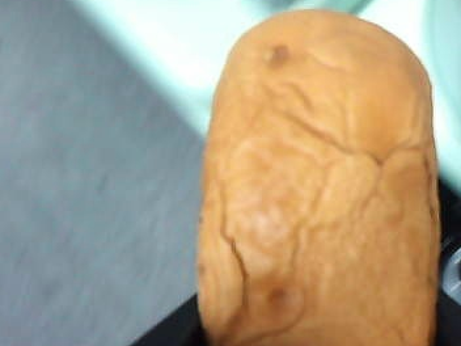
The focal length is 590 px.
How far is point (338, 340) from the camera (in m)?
0.099
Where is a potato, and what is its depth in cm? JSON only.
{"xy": [317, 235], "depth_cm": 10.1}
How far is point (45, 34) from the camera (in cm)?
36.8
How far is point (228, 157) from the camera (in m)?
0.109
